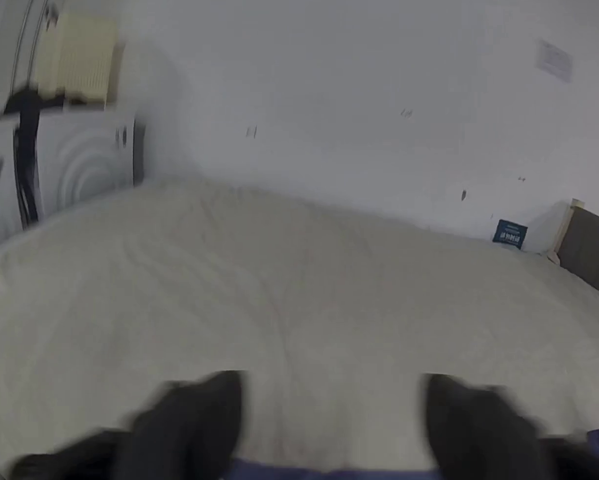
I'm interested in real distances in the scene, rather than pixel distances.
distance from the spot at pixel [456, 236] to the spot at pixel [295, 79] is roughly 965 mm
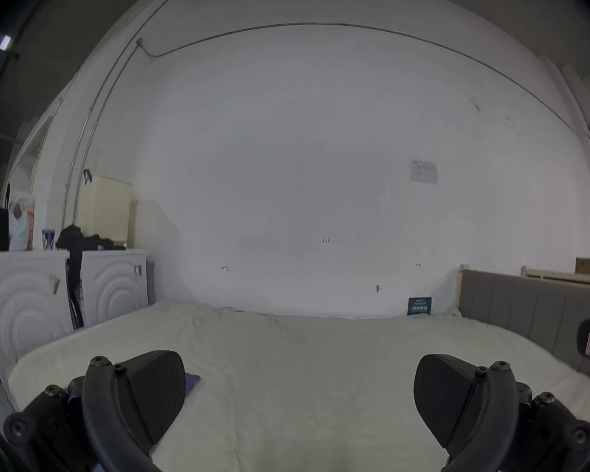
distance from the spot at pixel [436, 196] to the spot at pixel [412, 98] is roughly 838 mm
